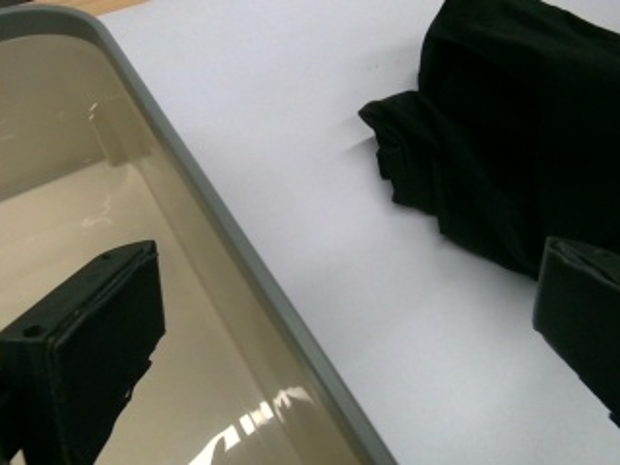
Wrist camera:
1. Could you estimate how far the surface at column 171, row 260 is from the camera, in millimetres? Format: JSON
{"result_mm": 210}
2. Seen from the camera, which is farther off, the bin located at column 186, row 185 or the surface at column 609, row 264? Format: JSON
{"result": "bin located at column 186, row 185"}
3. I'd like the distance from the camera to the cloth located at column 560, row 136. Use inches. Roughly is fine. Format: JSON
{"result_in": 7}
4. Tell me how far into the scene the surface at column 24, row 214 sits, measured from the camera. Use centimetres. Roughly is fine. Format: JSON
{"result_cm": 22}
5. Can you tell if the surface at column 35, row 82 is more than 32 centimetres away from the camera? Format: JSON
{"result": false}
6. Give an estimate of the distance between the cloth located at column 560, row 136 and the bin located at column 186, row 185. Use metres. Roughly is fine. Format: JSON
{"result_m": 0.15}
